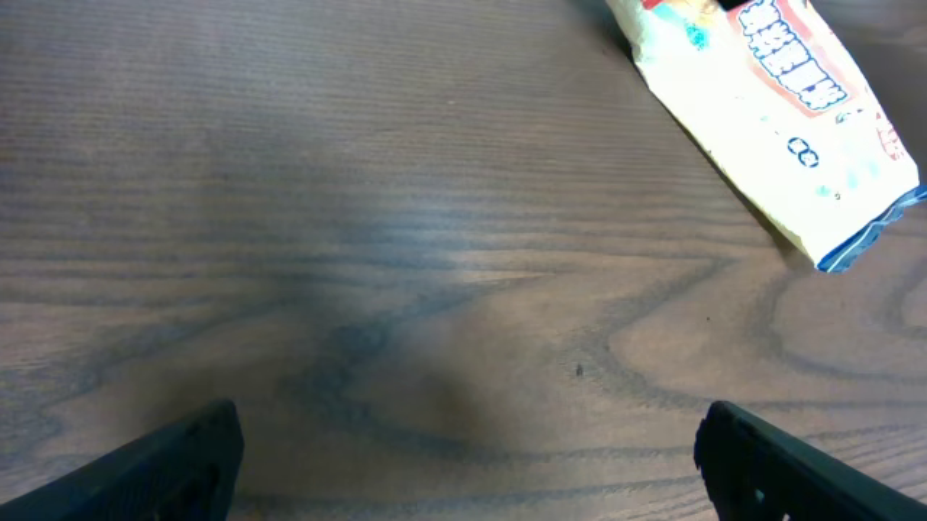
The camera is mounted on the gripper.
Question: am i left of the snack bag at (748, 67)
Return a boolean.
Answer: True

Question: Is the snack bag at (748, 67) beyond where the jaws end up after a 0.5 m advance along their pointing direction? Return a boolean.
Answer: False

